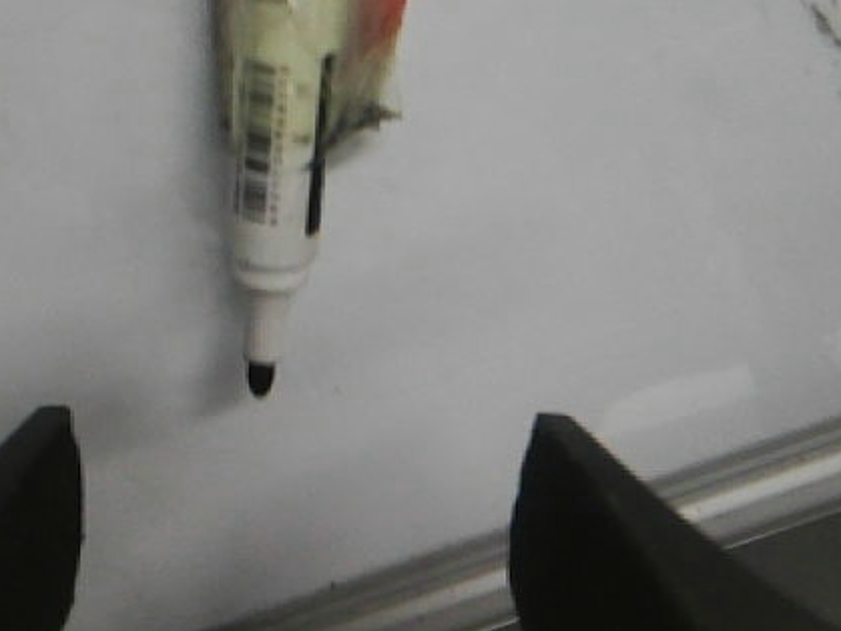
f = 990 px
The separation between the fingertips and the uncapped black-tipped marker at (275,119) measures 2.0 in.
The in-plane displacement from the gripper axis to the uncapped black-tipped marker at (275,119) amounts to 0.1 in to the left and 1.3 in up.
